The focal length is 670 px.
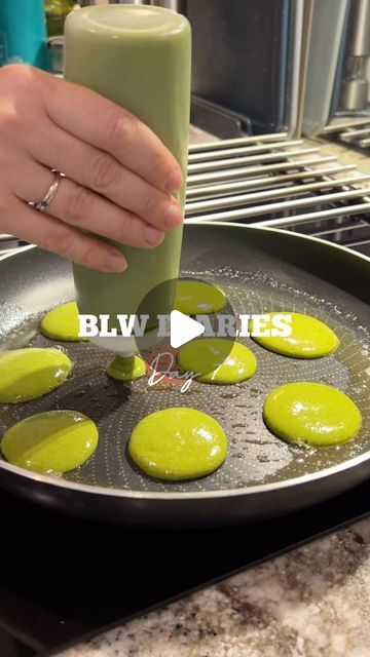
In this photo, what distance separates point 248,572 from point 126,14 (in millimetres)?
409

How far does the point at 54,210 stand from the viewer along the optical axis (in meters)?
0.48

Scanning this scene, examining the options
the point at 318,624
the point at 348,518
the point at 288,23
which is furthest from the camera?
the point at 288,23

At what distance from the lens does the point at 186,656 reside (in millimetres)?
409

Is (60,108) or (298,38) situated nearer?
(60,108)

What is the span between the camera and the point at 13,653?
417 mm

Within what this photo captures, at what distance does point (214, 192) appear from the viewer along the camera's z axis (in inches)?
39.8

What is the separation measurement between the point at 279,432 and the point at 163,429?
0.34 feet

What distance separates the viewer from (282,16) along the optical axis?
1.16 metres

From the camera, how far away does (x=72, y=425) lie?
23.0 inches

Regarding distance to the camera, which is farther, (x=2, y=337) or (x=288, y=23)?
(x=288, y=23)

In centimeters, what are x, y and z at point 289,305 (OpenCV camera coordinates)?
(12, -3, 79)

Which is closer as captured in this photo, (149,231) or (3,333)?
(149,231)

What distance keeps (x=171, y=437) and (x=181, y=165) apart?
224mm

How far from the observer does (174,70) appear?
18.6 inches

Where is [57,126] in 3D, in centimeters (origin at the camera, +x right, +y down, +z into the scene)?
(-9, -14, 45)

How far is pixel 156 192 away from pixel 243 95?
37.9 inches

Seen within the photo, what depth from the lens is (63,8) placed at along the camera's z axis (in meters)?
1.66

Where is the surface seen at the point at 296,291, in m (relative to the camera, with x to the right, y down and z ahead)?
(0.14, -0.05, 0.81)

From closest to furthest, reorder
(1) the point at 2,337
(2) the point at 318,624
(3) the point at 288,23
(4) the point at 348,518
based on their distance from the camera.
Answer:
1. (2) the point at 318,624
2. (4) the point at 348,518
3. (1) the point at 2,337
4. (3) the point at 288,23

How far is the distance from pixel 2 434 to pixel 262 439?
229mm

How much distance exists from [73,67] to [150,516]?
12.4 inches

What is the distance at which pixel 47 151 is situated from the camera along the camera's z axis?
17.9 inches
